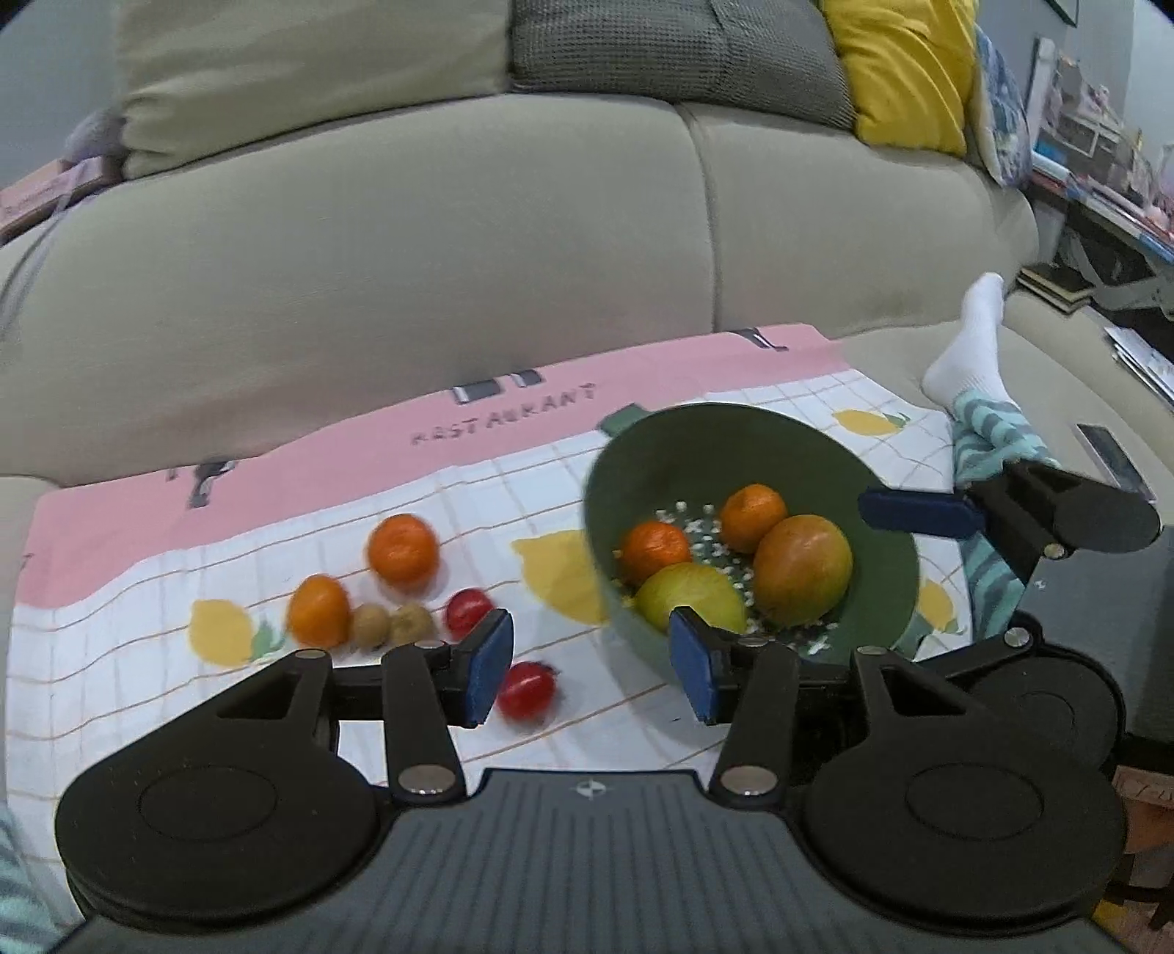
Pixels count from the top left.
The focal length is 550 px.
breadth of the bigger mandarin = 4.9 cm
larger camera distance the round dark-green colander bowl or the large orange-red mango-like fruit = The round dark-green colander bowl
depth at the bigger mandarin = 31.0 cm
